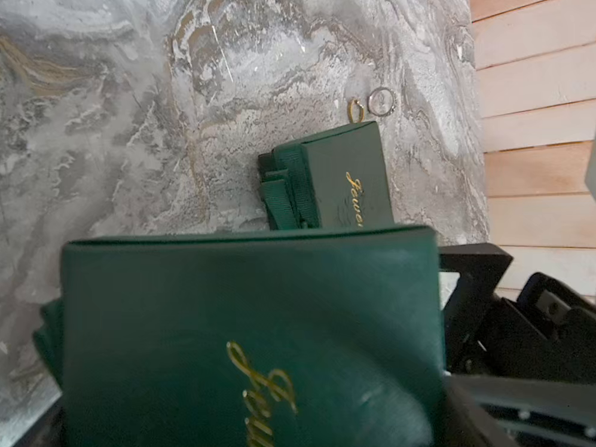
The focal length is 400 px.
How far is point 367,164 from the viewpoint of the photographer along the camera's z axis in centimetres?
23.5

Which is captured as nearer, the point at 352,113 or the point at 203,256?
the point at 203,256

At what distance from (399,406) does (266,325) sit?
31 mm

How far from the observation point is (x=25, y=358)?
0.13 metres

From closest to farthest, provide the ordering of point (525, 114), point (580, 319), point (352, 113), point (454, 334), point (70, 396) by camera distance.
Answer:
point (70, 396) < point (580, 319) < point (454, 334) < point (352, 113) < point (525, 114)

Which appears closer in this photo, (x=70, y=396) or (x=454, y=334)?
(x=70, y=396)

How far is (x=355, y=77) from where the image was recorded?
0.30 meters

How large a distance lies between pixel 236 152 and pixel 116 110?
0.07 metres

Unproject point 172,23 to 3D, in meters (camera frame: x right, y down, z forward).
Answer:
(-0.057, -0.084, 0.168)

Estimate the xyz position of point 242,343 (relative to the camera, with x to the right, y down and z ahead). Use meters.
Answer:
(-0.011, 0.021, 0.078)

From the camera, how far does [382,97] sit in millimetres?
333

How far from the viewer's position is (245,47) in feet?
0.67

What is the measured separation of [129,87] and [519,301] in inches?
7.78

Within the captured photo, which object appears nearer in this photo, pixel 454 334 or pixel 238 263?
pixel 238 263

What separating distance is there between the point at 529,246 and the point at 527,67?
0.24 m

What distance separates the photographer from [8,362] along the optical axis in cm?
12.4

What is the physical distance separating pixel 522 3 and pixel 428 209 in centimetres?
35.7

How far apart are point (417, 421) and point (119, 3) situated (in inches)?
6.45

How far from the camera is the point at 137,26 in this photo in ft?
0.51

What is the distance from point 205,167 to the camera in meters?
0.18

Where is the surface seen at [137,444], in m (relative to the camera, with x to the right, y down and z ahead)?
(-0.030, 0.038, 0.078)

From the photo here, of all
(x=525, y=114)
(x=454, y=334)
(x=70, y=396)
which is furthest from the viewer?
(x=525, y=114)

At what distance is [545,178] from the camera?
59.7 cm
